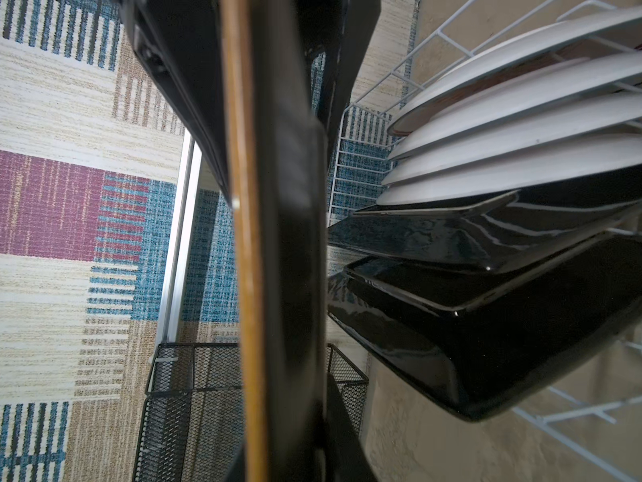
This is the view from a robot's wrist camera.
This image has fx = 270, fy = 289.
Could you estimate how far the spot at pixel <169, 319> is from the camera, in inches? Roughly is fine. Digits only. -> 16
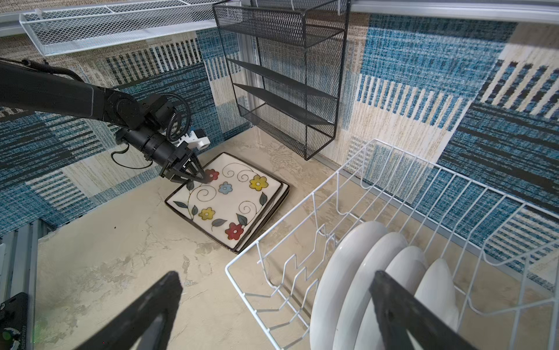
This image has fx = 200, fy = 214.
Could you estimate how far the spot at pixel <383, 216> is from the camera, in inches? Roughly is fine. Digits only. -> 19
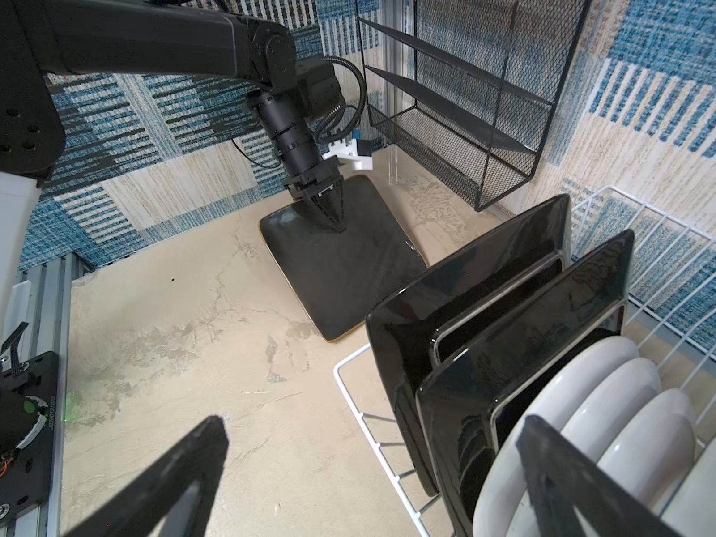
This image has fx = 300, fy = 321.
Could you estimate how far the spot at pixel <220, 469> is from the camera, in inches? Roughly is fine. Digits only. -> 4
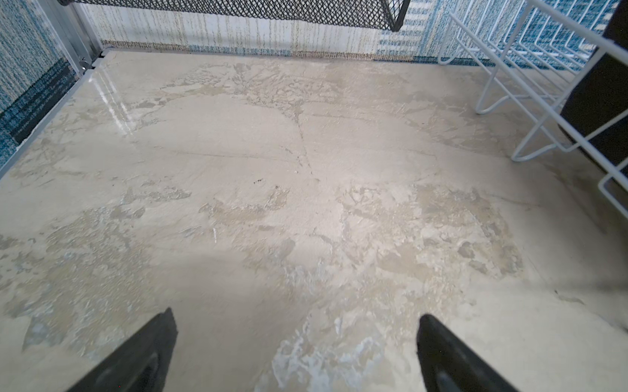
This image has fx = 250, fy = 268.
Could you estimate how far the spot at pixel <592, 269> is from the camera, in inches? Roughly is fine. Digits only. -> 8
